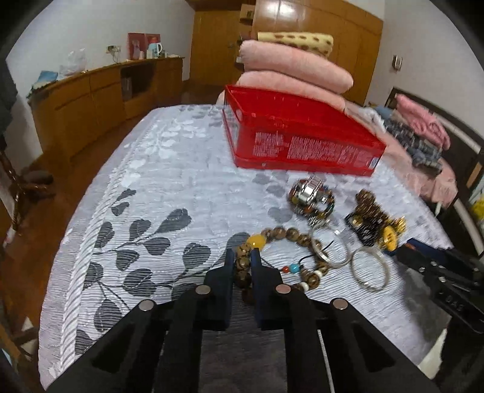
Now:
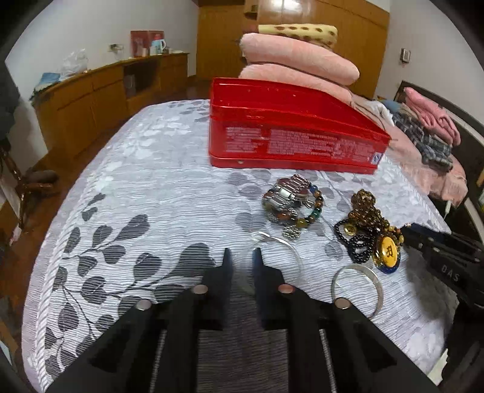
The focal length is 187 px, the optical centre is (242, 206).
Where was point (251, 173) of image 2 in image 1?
[272, 174]
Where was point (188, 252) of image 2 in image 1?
[234, 240]
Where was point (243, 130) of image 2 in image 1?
[268, 136]
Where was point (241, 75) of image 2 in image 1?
[239, 81]
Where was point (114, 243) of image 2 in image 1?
[155, 235]
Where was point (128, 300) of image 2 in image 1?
[180, 288]
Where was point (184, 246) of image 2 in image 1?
[229, 235]
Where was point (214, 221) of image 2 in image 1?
[250, 214]
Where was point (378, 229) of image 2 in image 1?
[379, 220]
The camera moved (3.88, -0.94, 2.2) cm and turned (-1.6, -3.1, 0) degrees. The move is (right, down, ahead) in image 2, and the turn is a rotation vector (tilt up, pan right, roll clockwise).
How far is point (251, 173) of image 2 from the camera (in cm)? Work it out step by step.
Match in image 1: (272, 174)
Lens distortion: small
Corrected for the turn = (272, 174) rotated by (1.6, 3.1, 0) degrees = (283, 168)
Parallax in x = 283 - 251 = 32 px
Pixels from centre = 283 - 242 = 41 px
Depth = (focal length * move right - pixels from centre * move ahead) / parallax = (187 * 3.88 - 41 * 2.2) / 32 = (725.56 - 90.2) / 32 = 635.36 / 32 = 19.9 cm
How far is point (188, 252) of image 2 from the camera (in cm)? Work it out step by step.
Match in image 1: (234, 240)
Lens distortion: small
Corrected for the turn = (234, 240) rotated by (1.6, 3.1, 0) degrees = (244, 235)
Parallax in x = 244 - 188 = 56 px
Pixels from centre = 244 - 242 = 2 px
Depth = (focal length * move right - pixels from centre * move ahead) / parallax = (187 * 3.88 - 2 * 2.2) / 56 = (725.56 - 4.4) / 56 = 721.16 / 56 = 12.9 cm
